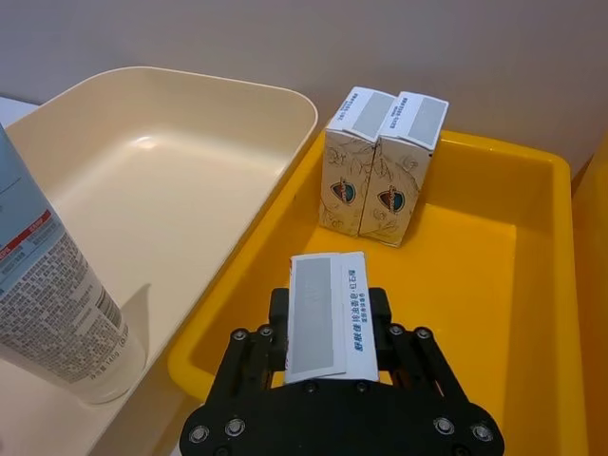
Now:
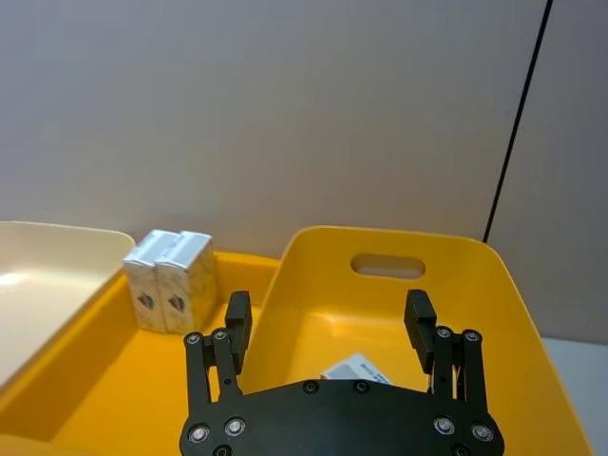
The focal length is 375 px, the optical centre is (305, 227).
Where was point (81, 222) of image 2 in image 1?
[236, 73]
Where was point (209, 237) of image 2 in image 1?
[447, 105]
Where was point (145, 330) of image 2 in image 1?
[328, 229]
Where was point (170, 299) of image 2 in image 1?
[383, 193]
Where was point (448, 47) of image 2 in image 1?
out of view
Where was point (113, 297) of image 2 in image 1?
[305, 182]
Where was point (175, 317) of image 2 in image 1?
[379, 218]
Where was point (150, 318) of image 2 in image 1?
[340, 215]
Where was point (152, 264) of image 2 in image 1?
[374, 138]
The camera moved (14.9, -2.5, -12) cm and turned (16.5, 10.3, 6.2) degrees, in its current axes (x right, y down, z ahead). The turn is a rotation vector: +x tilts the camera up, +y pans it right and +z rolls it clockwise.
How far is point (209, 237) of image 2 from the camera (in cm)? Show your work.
Same point in image 1: (447, 105)
Lens distortion: small
With the camera's turn undone = (447, 105) rotated by (-16.5, -10.3, -6.2) degrees = (362, 210)
Disparity in x = 362 - 209 = 153 px
Pixels from centre = 362 - 305 = 57 px
Depth = (focal length · move right - pixels from centre · move ahead) / disparity = (375 · 14.9 - 57 · (-12)) / 153 = (5587.5 - (-684)) / 153 = 6271.5 / 153 = 41.0 cm
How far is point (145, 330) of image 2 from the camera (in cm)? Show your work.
Same point in image 1: (328, 229)
Lens distortion: small
With the camera's turn undone = (328, 229) rotated by (-16.5, -10.3, -6.2) degrees = (266, 342)
Disparity in x = 266 - 145 = 121 px
Pixels from centre = 266 - 305 = -39 px
Depth = (focal length · move right - pixels from centre · move ahead) / disparity = (375 · 14.9 - (-39) · (-12)) / 121 = (5587.5 - 468) / 121 = 5119.5 / 121 = 42.3 cm
